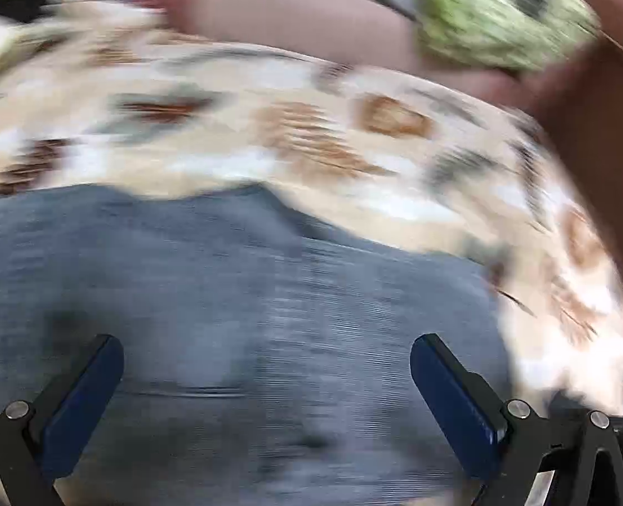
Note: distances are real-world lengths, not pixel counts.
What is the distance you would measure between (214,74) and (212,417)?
0.422 m

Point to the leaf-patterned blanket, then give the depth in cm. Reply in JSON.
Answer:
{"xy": [294, 123], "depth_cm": 37.8}

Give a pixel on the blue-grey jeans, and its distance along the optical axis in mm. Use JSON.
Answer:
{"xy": [210, 301], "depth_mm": 196}

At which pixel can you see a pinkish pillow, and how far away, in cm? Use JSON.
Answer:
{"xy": [294, 12], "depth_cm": 51.3}

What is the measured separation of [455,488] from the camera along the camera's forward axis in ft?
0.591

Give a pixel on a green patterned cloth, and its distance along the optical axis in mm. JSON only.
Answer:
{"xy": [489, 12], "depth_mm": 443}

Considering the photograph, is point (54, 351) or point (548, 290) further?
point (548, 290)

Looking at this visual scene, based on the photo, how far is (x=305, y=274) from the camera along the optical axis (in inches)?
9.26

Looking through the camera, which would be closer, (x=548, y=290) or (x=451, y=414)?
(x=451, y=414)

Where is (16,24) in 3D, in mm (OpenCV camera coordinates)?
(-449, -363, 290)

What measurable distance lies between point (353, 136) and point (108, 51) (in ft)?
1.289

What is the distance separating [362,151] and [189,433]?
0.333 m

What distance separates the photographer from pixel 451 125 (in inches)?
19.56

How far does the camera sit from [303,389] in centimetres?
18.7

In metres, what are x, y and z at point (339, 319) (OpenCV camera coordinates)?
(0.019, 0.043, 0.222)

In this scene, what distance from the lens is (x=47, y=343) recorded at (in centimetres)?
13.6

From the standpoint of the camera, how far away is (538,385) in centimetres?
25.1

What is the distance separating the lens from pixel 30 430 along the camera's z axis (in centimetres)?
4.8

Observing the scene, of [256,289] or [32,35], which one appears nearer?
[256,289]

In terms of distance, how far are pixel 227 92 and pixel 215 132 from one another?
95 millimetres

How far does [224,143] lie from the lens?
0.323m
